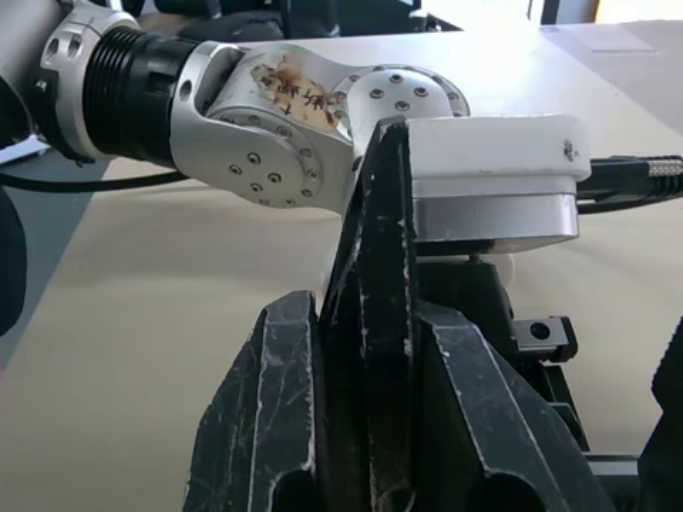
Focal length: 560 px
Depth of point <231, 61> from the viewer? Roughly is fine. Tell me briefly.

That's 22 centimetres.

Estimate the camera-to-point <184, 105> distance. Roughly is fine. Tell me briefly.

The depth is 21 centimetres.

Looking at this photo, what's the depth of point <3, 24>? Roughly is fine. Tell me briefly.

22 centimetres.

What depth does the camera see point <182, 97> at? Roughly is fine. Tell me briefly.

Looks like 22 centimetres.

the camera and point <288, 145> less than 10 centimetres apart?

No

